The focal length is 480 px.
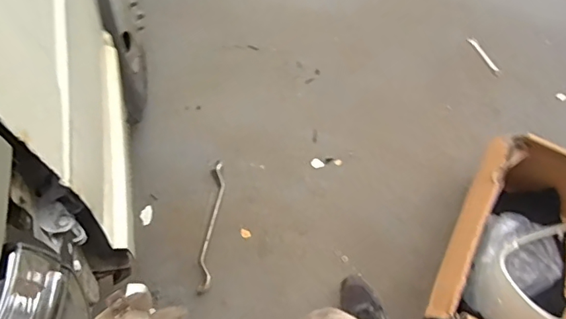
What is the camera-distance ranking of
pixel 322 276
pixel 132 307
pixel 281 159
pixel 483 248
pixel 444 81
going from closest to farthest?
pixel 132 307
pixel 483 248
pixel 322 276
pixel 281 159
pixel 444 81

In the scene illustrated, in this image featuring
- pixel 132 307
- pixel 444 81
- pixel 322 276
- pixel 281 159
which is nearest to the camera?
pixel 132 307

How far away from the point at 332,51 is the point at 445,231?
0.726m

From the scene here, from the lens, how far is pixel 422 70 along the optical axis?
67.11 inches

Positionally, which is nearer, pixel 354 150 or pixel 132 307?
pixel 132 307

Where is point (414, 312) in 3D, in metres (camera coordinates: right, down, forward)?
(0.366, 0.427, 1.338)

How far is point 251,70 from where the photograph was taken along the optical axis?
5.455 ft

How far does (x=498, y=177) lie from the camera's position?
4.083 feet

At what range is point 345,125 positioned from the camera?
5.183ft

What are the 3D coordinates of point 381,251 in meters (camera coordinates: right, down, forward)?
(0.294, 0.274, 1.436)

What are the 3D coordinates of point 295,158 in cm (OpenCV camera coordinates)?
(3.9, -0.3, 153.0)

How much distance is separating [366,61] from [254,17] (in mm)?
442

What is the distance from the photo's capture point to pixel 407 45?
1.729 m

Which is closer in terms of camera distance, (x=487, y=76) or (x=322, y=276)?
(x=322, y=276)

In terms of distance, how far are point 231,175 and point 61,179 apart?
991mm

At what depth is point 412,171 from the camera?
152.0cm

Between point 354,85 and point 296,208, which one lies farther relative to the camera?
point 354,85

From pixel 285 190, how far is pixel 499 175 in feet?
1.994

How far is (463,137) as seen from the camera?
1690mm

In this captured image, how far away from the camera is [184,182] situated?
1.464 m

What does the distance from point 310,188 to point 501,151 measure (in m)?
0.554

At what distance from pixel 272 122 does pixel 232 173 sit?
8.73 inches

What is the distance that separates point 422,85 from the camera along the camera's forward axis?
1.692m
